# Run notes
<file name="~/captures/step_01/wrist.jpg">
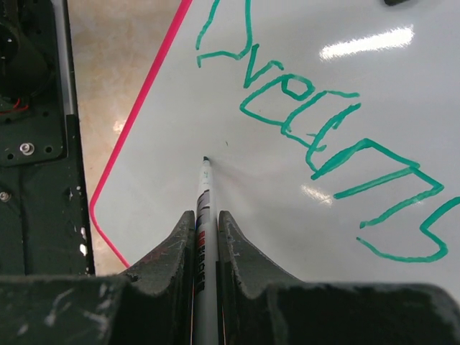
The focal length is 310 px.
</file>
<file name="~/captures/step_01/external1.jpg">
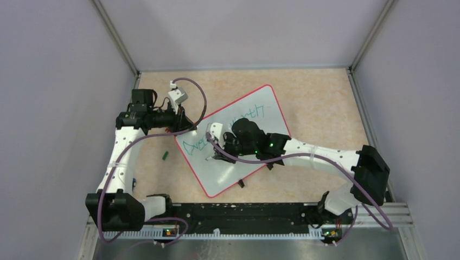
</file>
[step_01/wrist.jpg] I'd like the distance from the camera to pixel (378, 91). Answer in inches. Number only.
5.2
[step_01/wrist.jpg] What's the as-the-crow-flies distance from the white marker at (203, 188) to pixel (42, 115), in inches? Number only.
10.3
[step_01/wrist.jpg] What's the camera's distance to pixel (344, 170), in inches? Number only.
5.9
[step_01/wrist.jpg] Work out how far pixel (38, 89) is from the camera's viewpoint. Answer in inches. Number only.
12.5
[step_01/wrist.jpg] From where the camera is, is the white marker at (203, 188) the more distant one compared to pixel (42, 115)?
no
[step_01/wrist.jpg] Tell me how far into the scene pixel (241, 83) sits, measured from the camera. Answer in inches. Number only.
6.5
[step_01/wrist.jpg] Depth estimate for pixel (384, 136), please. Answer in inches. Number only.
5.4
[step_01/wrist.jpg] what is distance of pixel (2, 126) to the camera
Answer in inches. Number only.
12.6
